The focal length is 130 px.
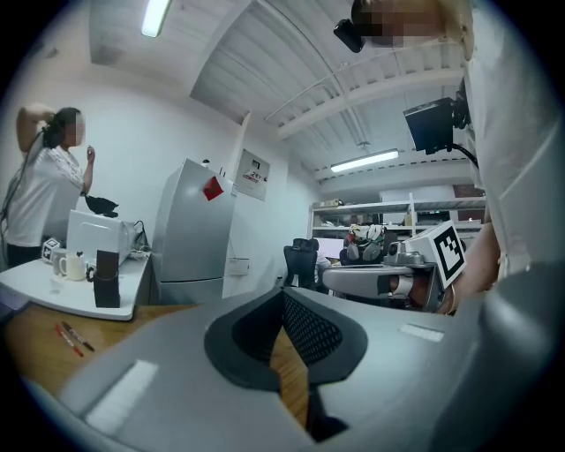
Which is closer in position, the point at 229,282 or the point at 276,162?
the point at 229,282

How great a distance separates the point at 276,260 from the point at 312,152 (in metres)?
2.30

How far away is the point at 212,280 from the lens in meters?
0.96

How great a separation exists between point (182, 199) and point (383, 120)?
2.72m

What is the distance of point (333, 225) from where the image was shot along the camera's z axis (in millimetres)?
2796

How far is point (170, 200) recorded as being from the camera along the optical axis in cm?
71.6

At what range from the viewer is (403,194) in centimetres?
263.6

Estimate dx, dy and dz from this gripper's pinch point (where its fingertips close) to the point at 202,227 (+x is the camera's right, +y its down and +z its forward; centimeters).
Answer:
(-59.5, -3.4, 78.2)

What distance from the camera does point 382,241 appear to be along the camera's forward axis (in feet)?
3.40

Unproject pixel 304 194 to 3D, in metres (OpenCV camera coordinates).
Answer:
(0.485, -0.682, 2.945)

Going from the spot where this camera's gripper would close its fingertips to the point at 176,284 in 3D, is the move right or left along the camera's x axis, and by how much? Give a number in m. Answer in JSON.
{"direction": "left", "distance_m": 0.731}

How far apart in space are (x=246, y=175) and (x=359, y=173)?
2.87 metres

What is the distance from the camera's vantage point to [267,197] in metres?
1.86

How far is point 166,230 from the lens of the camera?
677 mm

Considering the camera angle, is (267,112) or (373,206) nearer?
(267,112)

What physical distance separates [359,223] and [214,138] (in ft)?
9.50

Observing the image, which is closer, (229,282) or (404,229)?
(229,282)

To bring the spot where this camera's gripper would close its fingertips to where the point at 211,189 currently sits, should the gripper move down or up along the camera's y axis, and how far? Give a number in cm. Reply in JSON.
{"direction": "up", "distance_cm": 32.6}

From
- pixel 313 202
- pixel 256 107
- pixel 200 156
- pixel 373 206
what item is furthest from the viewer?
pixel 313 202

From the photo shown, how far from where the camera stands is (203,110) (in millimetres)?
1312

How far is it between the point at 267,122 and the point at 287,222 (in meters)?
1.78

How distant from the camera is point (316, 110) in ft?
4.93

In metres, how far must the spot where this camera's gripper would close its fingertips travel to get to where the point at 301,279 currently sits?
1.73

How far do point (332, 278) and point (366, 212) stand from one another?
3.08 metres

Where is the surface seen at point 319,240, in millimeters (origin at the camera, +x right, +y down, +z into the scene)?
(688, 299, 2452)

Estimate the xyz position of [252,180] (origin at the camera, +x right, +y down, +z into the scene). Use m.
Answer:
(-0.400, -0.580, 1.670)

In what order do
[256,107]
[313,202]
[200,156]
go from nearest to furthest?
[200,156] < [256,107] < [313,202]
